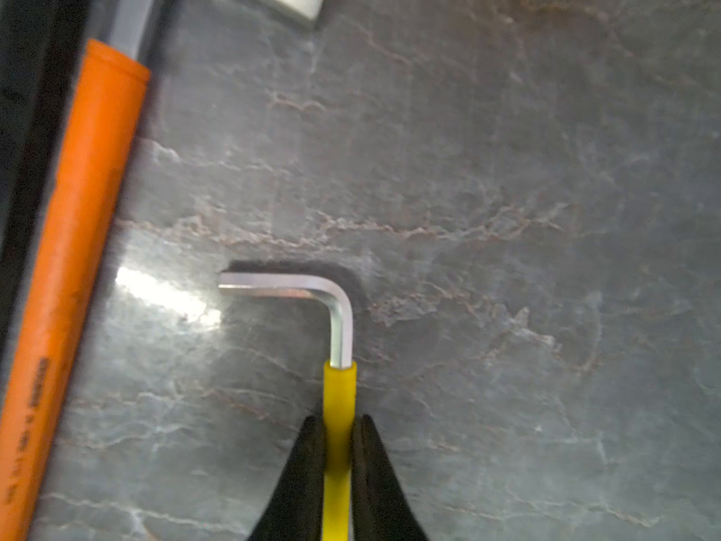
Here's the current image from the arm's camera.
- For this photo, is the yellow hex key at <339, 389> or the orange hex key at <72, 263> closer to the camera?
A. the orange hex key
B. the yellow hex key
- A.
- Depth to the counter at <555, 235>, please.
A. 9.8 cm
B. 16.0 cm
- A.
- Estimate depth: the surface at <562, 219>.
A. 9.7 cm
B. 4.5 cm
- A.
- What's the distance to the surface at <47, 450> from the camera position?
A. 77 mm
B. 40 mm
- A.
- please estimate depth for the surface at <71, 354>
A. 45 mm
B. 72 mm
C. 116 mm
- B.
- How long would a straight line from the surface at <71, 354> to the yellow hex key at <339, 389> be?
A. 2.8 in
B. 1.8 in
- A.
